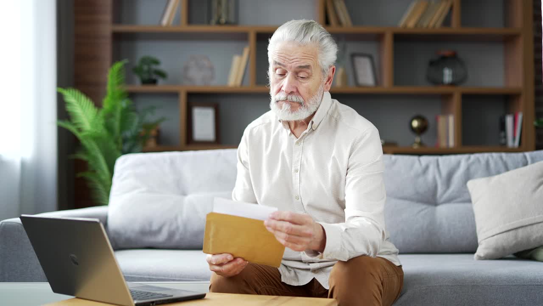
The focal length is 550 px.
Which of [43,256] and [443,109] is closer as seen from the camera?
[43,256]

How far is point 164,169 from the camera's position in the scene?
2.34 metres

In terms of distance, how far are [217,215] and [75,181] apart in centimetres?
295

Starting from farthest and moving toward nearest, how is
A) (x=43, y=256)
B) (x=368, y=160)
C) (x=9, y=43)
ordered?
(x=9, y=43) > (x=368, y=160) > (x=43, y=256)

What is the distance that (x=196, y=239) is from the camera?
2162mm

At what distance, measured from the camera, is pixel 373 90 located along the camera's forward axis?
145 inches

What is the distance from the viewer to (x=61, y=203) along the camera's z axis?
139 inches

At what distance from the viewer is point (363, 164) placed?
4.65ft

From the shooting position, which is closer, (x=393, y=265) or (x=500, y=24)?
(x=393, y=265)

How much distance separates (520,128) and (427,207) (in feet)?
6.29

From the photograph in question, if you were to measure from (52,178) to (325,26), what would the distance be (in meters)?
1.99

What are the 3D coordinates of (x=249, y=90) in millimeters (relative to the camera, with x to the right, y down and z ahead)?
(-150, -417, 3693)

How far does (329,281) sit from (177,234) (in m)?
1.02

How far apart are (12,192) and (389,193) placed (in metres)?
1.97

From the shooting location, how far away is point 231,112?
157 inches

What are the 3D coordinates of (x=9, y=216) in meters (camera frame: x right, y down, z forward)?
(-1.36, 0.33, 2.86)

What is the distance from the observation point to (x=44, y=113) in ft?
10.6

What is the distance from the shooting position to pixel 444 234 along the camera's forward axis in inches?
80.8

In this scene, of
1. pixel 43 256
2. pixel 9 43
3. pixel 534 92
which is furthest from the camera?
pixel 534 92

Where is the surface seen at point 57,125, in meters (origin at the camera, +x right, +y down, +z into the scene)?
(-1.34, -0.17, 3.46)

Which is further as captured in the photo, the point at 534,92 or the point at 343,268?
the point at 534,92

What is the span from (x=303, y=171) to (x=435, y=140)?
8.85ft

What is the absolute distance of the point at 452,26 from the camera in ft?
12.3
